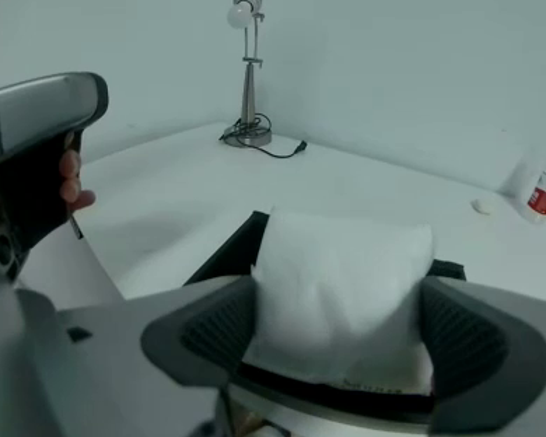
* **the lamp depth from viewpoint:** 49.3 cm.
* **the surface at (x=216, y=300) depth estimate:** 7.6 cm.
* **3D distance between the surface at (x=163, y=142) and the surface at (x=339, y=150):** 57.2 cm.
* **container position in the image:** (x=227, y=245)
